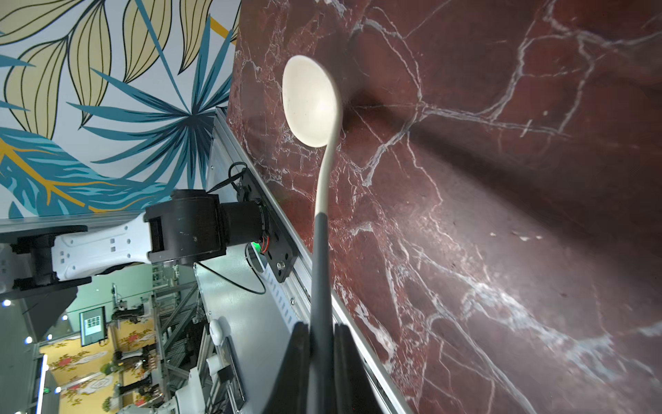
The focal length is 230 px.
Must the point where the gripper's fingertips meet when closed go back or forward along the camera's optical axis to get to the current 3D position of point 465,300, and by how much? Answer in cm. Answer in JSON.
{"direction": "forward", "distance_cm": 7.1}

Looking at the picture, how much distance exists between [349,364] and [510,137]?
14.8cm

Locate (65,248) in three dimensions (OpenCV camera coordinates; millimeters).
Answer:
(-375, 61, 335)

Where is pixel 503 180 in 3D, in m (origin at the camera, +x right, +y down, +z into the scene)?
(0.110, -0.013, 0.143)

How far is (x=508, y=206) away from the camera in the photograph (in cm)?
14.2

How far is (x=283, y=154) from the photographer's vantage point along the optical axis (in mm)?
335

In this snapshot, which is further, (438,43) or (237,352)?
(237,352)

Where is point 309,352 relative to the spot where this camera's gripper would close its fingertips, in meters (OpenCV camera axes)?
(-0.006, -0.007, -0.022)

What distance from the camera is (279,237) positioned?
0.343 metres

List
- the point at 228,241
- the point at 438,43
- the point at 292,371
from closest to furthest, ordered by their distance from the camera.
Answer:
the point at 292,371 → the point at 438,43 → the point at 228,241

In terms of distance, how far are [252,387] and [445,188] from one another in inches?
22.35

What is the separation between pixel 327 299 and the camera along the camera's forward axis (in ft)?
0.307

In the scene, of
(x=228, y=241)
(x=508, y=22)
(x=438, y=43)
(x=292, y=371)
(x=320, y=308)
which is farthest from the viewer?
(x=228, y=241)

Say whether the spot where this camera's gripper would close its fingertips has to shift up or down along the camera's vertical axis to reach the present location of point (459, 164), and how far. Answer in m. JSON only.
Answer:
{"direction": "up", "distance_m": 0.076}

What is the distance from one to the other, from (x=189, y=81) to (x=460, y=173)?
0.542 meters

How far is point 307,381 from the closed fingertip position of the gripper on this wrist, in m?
0.033

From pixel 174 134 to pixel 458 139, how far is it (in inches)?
22.98

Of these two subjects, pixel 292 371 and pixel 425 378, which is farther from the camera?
pixel 425 378

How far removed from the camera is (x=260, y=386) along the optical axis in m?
0.471

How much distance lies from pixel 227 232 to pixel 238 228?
16 millimetres

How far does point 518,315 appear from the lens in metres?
0.143

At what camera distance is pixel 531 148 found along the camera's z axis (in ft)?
0.432

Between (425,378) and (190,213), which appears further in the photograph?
(190,213)

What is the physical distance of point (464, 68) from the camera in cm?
15.3

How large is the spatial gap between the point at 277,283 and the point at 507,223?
0.318 meters

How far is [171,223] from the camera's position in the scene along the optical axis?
0.911ft

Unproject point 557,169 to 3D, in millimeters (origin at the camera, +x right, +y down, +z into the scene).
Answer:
(125, -17, 125)
